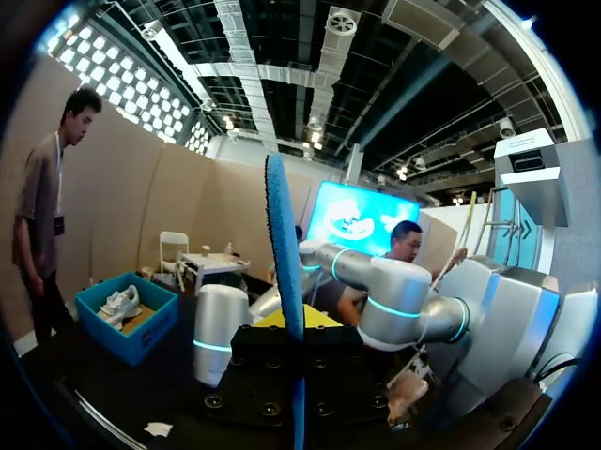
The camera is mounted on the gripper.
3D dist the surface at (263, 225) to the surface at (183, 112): 5.92 m.
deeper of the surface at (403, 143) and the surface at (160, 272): The surface at (403, 143).
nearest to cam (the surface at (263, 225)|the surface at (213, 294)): The surface at (213, 294).
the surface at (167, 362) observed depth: 0.45 m.
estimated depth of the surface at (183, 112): 5.09 m.
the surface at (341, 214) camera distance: 1.94 m.
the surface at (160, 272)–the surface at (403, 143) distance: 6.73 m.
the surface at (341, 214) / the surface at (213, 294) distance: 1.75 m.
